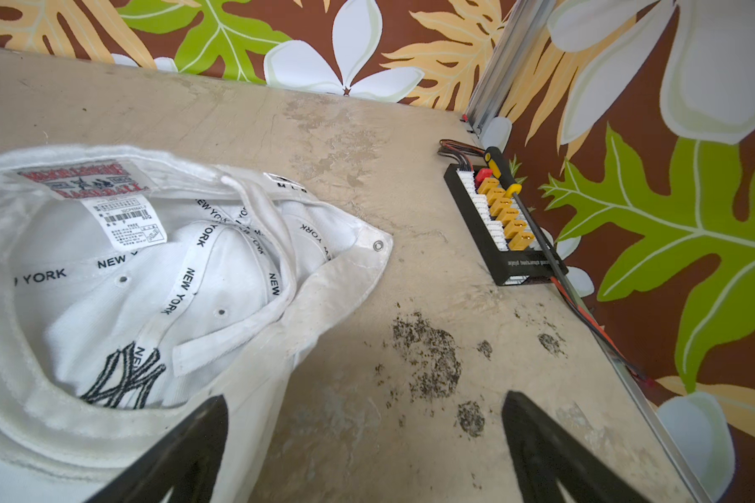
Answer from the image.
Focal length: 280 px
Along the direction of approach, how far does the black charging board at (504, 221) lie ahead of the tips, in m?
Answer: Roughly 0.196m.
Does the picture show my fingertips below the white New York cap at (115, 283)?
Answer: Yes.
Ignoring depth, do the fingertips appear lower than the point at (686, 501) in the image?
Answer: No.
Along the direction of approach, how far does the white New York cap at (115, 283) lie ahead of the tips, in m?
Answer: Roughly 0.078m.
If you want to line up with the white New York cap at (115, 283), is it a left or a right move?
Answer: Pretty sure it's left.
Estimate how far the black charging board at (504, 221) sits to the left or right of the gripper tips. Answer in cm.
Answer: Just about 13.4cm right.
